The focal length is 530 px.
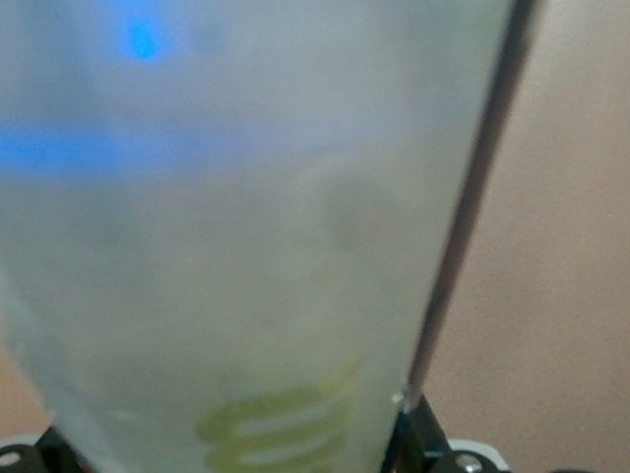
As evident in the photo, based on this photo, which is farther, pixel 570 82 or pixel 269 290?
pixel 570 82

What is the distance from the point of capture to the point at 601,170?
0.324 m

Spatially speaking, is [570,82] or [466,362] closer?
[466,362]

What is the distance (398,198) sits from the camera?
0.128 m

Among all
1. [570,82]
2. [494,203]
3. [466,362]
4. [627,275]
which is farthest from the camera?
[570,82]

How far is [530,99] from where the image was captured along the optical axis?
376mm

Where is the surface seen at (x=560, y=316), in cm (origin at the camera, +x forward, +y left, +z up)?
(25.1, -11.3, -3.7)

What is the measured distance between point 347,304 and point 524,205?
0.236 metres

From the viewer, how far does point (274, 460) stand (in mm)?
93

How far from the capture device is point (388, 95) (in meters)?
0.109

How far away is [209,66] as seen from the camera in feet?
0.268

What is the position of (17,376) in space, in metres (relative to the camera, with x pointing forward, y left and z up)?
(0.220, 0.127, -0.060)

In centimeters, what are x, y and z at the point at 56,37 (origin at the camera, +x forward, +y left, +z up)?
(7.6, 3.9, 3.0)

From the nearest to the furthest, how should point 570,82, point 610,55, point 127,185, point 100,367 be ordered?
point 127,185 → point 100,367 → point 570,82 → point 610,55

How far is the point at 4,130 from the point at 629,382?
24.6 cm

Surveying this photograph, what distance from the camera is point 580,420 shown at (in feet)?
0.710

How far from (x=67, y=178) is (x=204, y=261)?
2.5 cm

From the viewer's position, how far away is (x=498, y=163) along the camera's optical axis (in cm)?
32.7

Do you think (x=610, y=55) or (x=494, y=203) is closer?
(x=494, y=203)

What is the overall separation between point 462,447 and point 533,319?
9.4cm

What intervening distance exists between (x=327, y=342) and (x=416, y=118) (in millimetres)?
64

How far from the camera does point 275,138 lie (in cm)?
8.8

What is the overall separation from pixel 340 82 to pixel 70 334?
2.53 inches
